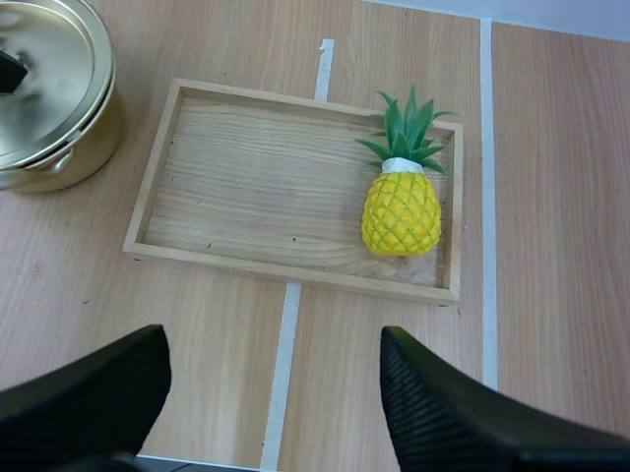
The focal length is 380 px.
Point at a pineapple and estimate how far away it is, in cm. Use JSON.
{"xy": [401, 225], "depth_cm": 26.6}
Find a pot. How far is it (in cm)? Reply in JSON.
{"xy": [60, 100], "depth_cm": 26.5}
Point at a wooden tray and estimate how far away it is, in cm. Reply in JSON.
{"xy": [259, 177], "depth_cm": 32.7}
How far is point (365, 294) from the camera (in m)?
0.31
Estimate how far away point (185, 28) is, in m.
0.38
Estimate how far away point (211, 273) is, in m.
0.31
